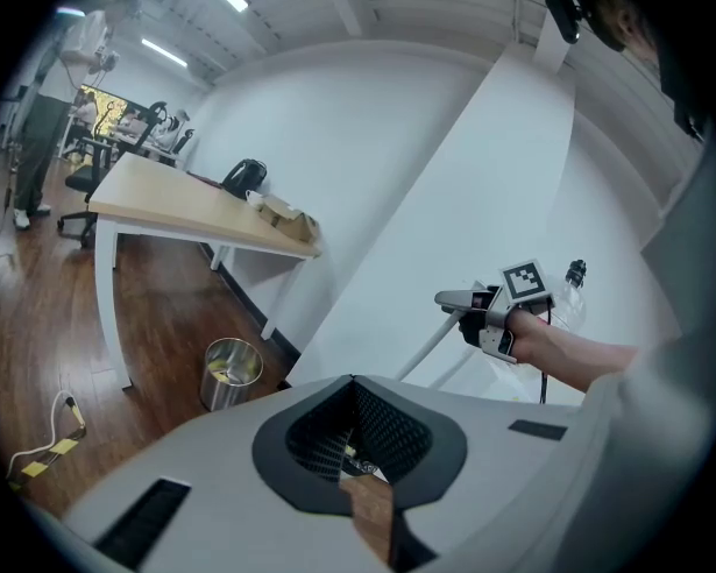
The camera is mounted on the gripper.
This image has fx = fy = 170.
* **the can at <232, 369> depth:** 74.7 centimetres
* **the surface at <253, 147> depth:** 126.4 centimetres
* **the surface at <247, 181> depth:** 105.6 centimetres
* **the surface at <293, 129> depth:** 110.3 centimetres
* **the surface at <255, 260> depth:** 124.8 centimetres
